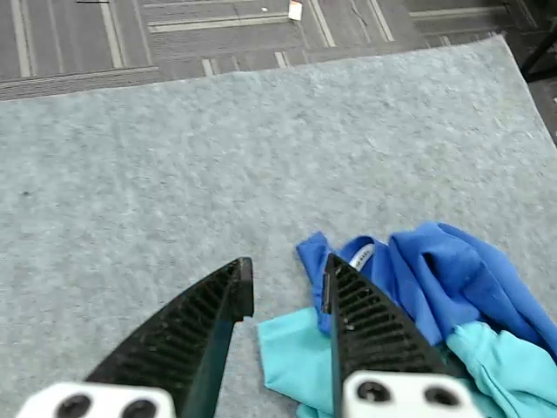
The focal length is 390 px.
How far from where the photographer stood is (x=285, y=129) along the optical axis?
12.75 inches

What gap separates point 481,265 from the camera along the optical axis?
25.6 centimetres

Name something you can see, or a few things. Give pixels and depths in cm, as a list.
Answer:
- blue shirt (452, 270): 25.4 cm

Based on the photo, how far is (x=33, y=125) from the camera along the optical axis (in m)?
0.292

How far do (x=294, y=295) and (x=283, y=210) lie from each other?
0.211ft

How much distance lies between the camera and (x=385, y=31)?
119.0 cm

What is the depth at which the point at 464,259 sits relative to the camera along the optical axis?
0.251 metres

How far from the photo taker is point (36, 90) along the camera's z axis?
0.949m

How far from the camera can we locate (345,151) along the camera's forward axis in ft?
1.079

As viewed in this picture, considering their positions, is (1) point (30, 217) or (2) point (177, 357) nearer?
(2) point (177, 357)

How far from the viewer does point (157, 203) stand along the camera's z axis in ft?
0.947

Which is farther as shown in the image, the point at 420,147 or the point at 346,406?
the point at 420,147

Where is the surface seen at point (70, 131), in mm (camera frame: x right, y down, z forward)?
(-146, -53, 294)

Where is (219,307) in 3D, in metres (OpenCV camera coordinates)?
(-0.013, 0.028, 0.107)

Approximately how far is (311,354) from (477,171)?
21.4 centimetres

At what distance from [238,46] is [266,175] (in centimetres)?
86.6

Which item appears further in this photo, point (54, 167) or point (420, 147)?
point (420, 147)

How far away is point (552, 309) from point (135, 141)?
0.352m
